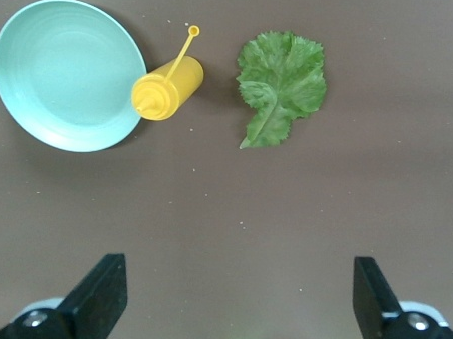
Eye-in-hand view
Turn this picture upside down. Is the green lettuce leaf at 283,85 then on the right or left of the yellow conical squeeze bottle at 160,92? left
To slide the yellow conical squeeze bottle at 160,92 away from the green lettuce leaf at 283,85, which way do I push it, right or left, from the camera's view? left
